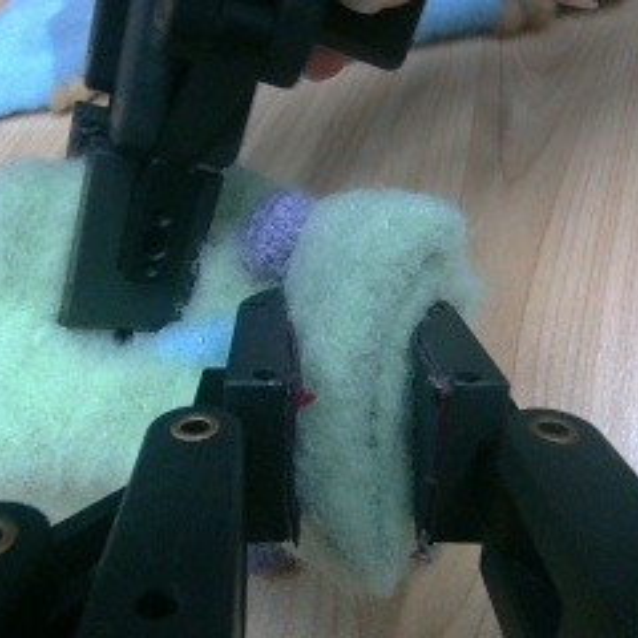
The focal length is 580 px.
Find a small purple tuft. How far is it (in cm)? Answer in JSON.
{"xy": [275, 229], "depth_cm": 10.0}
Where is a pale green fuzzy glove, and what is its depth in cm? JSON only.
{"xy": [360, 346], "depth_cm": 8.0}
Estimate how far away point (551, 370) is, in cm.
12.6
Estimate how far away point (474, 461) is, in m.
0.073
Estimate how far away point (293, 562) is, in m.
0.117
